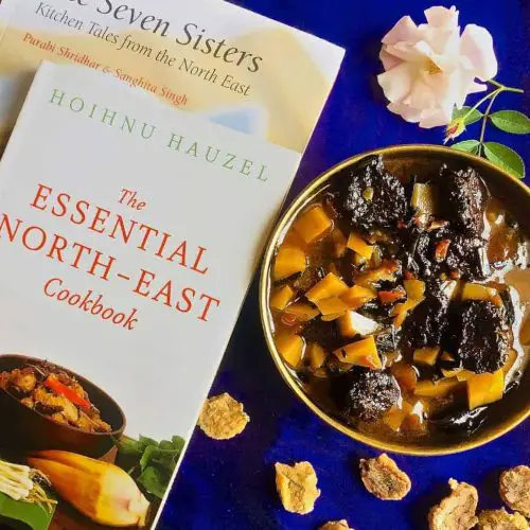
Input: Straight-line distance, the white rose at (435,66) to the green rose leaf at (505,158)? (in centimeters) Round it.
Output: Approx. 6 cm.
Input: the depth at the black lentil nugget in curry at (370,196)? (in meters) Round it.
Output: Approx. 0.49 m.
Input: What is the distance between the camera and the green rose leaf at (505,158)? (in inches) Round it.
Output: Approx. 21 in.
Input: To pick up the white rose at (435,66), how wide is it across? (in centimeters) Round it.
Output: Approx. 6 cm.
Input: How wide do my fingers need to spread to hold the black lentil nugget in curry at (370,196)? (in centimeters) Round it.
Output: Approx. 4 cm.
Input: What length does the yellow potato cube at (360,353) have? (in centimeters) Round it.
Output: Approx. 2 cm.
